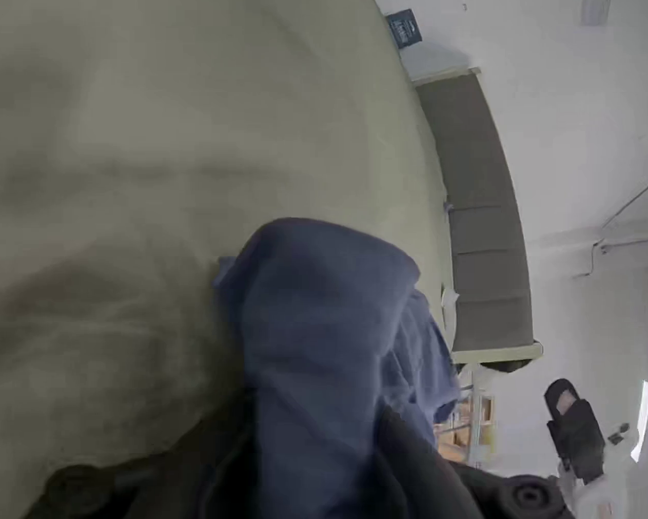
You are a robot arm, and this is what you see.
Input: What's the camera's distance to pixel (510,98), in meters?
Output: It's 1.237 m away.
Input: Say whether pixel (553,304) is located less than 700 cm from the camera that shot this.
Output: yes
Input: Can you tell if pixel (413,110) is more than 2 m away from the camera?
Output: no
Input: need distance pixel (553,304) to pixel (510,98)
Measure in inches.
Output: They're about 151.6 in apart.
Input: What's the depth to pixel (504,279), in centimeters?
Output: I'd estimate 85.8 cm.
